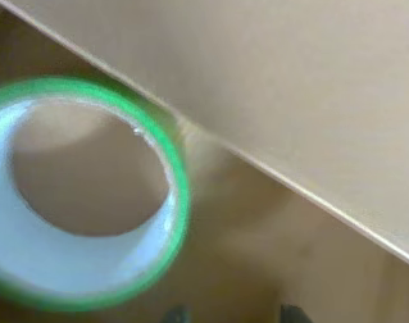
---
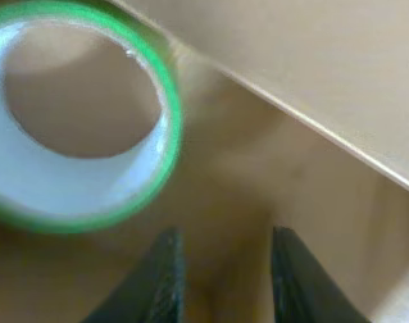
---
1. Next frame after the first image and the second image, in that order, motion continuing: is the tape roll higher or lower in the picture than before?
Higher.
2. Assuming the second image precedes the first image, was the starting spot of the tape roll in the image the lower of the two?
No.
